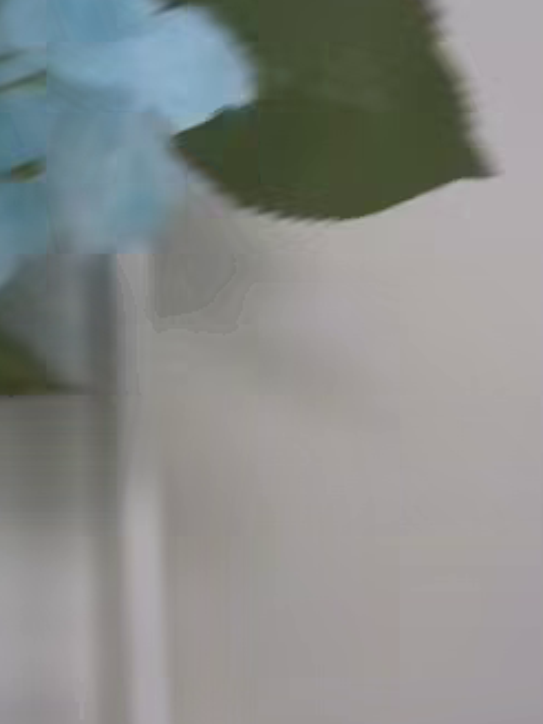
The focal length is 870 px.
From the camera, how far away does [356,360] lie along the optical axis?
36.5cm

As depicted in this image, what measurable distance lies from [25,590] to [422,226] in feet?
0.766

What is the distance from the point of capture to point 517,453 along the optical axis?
0.391 metres

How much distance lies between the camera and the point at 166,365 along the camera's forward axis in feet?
1.074

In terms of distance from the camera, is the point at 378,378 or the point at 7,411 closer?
the point at 7,411

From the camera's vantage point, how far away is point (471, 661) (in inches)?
14.02

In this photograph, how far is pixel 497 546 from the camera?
0.375 metres

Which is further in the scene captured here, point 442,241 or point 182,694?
point 442,241

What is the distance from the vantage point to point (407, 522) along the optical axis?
35.8 centimetres

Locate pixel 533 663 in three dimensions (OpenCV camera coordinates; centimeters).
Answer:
(11.1, 12.8, 36.9)

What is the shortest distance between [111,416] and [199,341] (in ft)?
0.181

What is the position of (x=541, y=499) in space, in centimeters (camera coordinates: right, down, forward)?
(12.0, 6.2, 39.1)

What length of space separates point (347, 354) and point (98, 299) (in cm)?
10.9

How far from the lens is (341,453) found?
0.352 metres

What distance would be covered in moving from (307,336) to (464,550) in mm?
112

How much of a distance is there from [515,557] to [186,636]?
15.3 centimetres

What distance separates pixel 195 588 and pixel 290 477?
0.058 metres

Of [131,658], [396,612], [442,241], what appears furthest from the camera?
[442,241]

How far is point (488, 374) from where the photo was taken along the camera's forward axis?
394 millimetres

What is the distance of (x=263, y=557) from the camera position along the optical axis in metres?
0.327

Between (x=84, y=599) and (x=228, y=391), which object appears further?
(x=228, y=391)

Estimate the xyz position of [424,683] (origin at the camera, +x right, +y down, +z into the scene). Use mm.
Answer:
(61, 129, 345)

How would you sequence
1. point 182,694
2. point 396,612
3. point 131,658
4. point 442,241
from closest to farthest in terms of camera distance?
point 131,658 < point 182,694 < point 396,612 < point 442,241
